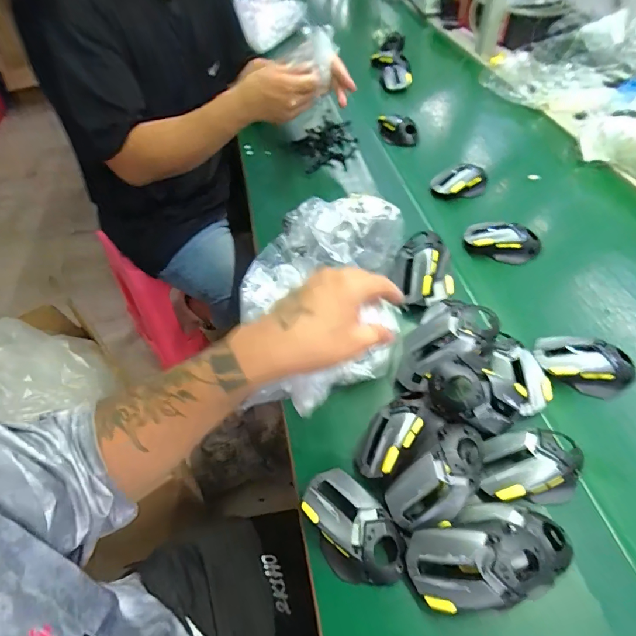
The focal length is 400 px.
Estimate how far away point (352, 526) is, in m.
0.391
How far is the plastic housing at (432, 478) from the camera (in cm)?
40.8
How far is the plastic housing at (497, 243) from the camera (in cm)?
64.9
